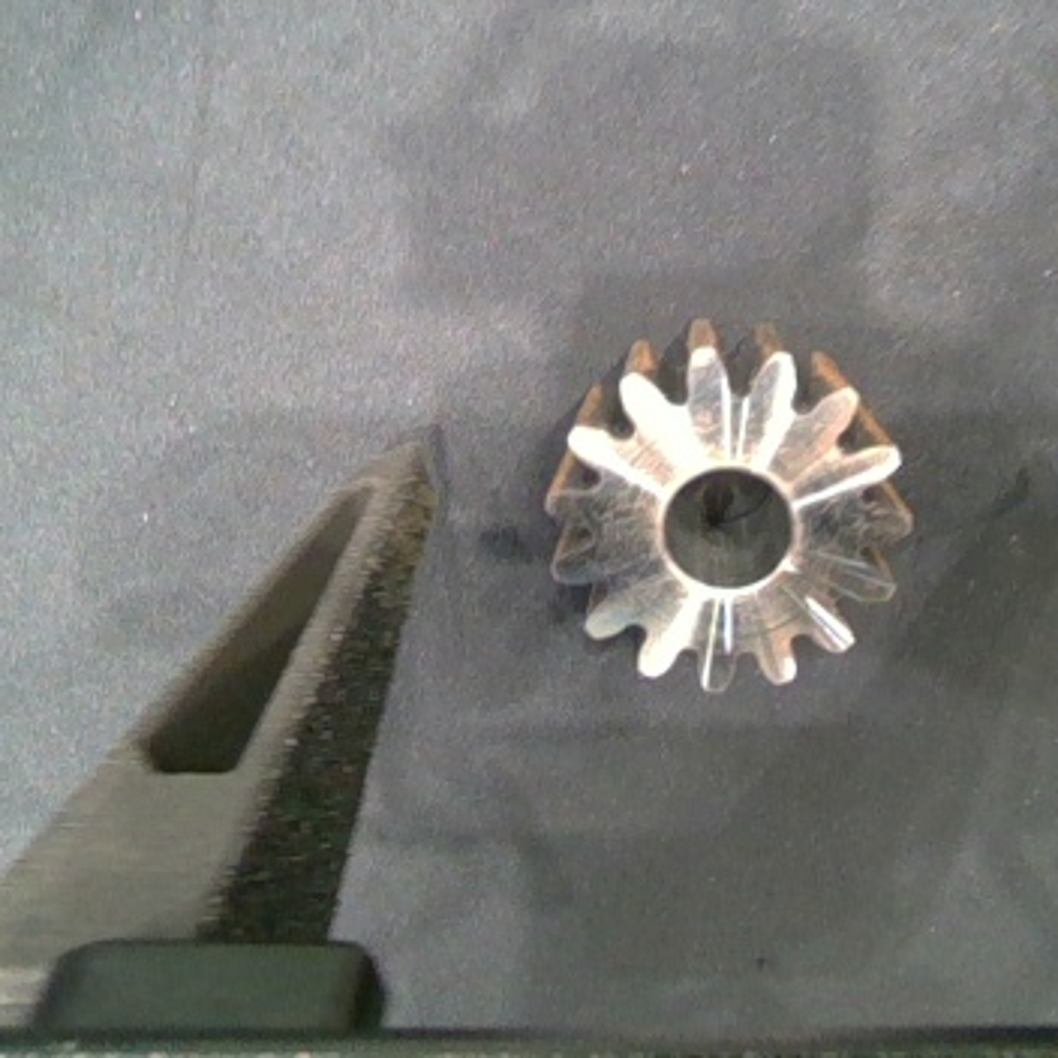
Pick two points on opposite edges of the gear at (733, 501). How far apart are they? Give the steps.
Physical size ≈ 3.8 cm
Endpoints: (631, 626), (839, 373)
Apparent size = √((839 - 631)² + (626 - 373)²) = 328 px
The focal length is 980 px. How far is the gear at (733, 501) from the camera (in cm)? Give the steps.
Distance from the camera = focal length · physical size / apparent size = 980 · 3.8 / 328 = 11.4 cm
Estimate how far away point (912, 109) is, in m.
0.120
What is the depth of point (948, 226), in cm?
12.4
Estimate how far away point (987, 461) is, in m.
0.134
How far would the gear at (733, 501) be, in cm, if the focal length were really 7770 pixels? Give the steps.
Distance from the camera = focal length · physical size / apparent size = 7770 · 3.8 / 328 = 90.0 cm
